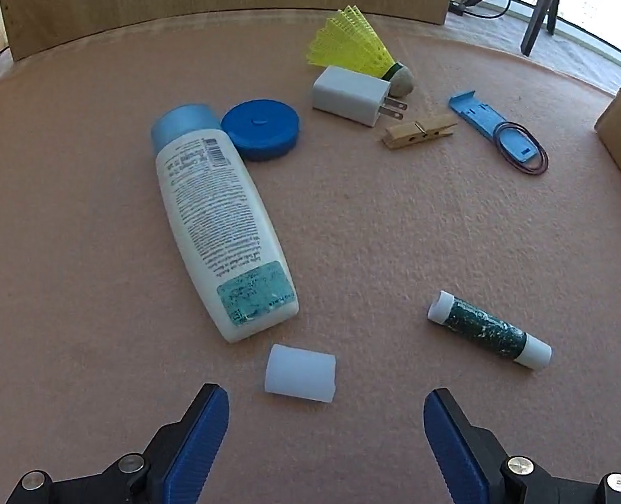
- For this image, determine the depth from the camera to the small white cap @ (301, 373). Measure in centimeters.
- approx. 14.6 centimeters
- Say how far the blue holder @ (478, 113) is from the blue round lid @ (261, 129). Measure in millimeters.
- approx. 175 millimeters
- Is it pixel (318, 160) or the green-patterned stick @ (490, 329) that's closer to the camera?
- the green-patterned stick @ (490, 329)
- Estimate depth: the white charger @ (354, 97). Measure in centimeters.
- approx. 22.6 centimeters
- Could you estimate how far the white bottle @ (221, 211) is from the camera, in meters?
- approx. 0.167 meters
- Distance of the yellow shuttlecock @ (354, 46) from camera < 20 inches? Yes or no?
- yes
